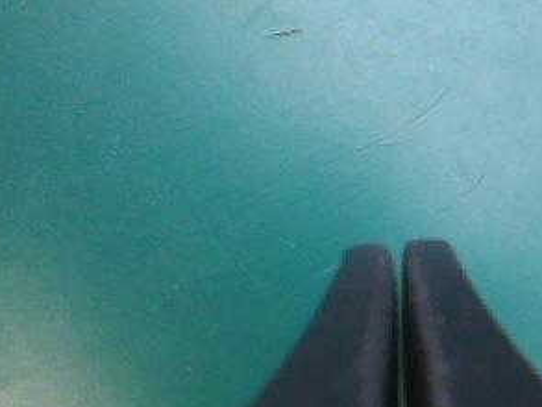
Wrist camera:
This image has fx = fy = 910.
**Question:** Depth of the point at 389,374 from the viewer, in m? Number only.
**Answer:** 0.092

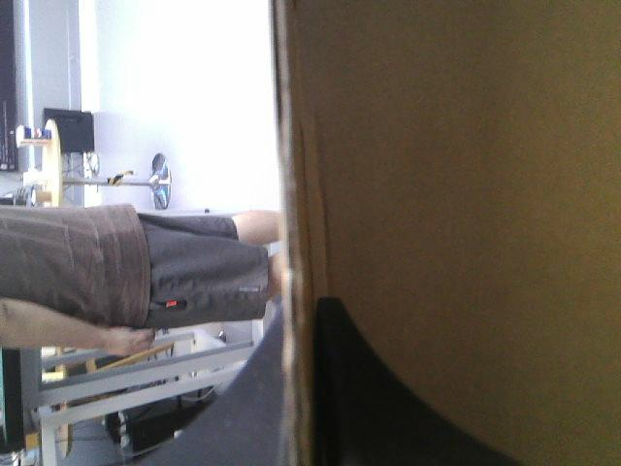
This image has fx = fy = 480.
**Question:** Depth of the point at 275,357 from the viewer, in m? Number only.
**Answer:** 0.089

